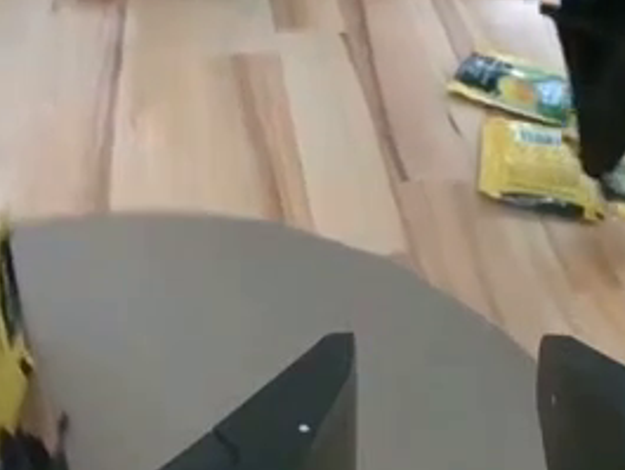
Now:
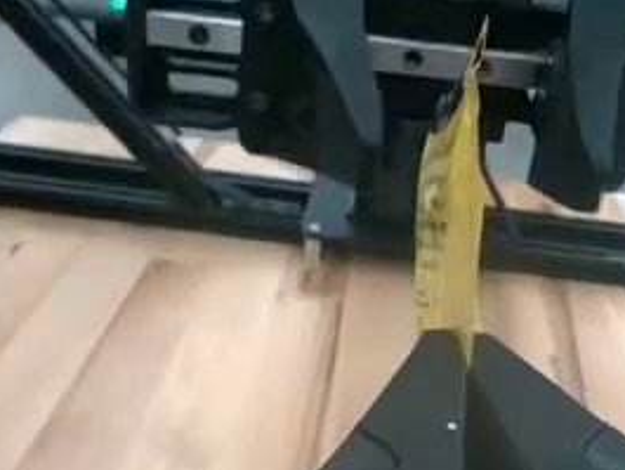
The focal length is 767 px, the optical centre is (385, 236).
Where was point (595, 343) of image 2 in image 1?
[384, 16]
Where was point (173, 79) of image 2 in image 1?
out of view
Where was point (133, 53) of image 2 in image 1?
moved
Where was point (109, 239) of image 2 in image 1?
out of view
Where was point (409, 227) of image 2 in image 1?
out of view
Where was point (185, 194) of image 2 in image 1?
out of view
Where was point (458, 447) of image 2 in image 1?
on the gripper
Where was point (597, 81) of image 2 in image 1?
out of view
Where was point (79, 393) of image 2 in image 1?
out of view
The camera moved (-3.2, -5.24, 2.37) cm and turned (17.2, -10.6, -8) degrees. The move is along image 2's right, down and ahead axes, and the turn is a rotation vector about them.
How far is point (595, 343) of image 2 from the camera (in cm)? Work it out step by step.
In image 1: (384, 16)
Lens distortion: small
Corrected for the turn = (384, 16) rotated by (-17.2, 10.6, 8) degrees = (540, 262)
Shift in y = 262 − 343 = -81 px
Pixels from centre = 262 − 236 = 26 px
Depth = (focal length × move down − pixels from centre × move ahead) / shift = (767 × (-5.24) − 26 × 2.37) / (-81) = (-4019.08 − 61.62) / (-81) = -4080.7 / (-81) = 50.4 cm
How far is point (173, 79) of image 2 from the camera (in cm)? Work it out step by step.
In image 1: out of view, so can't triangulate
Estimated depth ≈ 22.5 cm
